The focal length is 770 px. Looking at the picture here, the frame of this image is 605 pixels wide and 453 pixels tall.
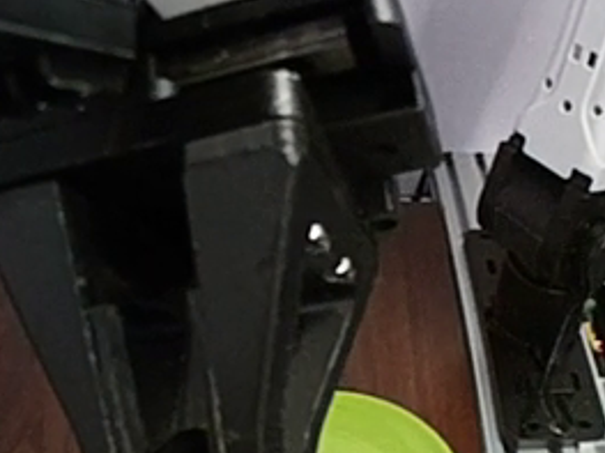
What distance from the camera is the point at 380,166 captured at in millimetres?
156

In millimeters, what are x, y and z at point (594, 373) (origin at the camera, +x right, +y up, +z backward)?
(198, -100, -496)

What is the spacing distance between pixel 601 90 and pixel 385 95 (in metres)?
0.291

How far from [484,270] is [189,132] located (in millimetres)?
468

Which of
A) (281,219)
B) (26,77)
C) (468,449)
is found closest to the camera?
(26,77)

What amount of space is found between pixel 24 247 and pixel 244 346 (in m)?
0.046

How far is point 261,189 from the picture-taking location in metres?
0.123

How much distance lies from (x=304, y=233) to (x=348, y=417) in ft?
1.153

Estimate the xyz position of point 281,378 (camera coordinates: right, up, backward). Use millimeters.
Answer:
(-3, -25, -126)

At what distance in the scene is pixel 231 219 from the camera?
0.124 m

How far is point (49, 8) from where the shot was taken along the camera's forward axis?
0.080 meters

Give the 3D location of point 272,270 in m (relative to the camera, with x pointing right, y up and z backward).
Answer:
(-0.005, -0.007, -0.121)

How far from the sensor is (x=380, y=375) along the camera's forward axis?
50.3 cm

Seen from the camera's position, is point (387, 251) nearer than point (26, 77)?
No

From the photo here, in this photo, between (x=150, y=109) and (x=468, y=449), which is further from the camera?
(x=468, y=449)

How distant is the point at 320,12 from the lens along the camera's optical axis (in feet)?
0.422

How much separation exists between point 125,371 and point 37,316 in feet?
0.061

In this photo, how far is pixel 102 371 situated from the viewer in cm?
13.0

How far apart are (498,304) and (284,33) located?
0.417 metres

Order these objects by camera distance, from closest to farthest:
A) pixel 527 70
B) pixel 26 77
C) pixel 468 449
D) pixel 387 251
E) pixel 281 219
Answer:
pixel 26 77
pixel 281 219
pixel 468 449
pixel 387 251
pixel 527 70

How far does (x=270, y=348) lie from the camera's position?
0.122 meters

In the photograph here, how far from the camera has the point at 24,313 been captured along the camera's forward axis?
0.134 metres
